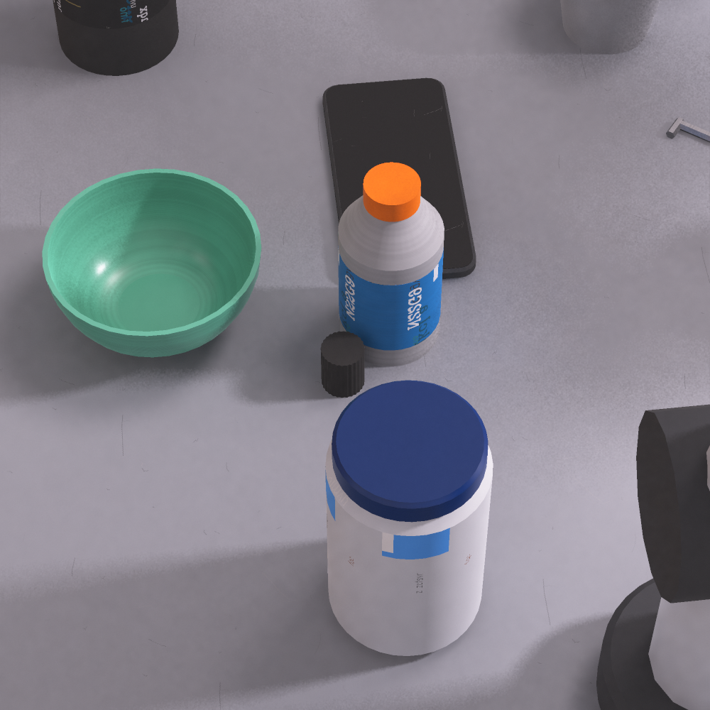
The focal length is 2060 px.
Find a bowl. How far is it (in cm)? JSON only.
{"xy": [153, 260], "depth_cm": 118.8}
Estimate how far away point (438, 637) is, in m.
1.023
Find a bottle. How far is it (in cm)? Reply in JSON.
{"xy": [391, 268], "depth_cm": 108.1}
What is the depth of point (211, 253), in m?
1.180
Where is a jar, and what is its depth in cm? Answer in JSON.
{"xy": [407, 517], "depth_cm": 93.5}
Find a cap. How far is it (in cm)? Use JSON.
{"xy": [343, 364], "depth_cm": 111.3}
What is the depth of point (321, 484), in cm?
110.1
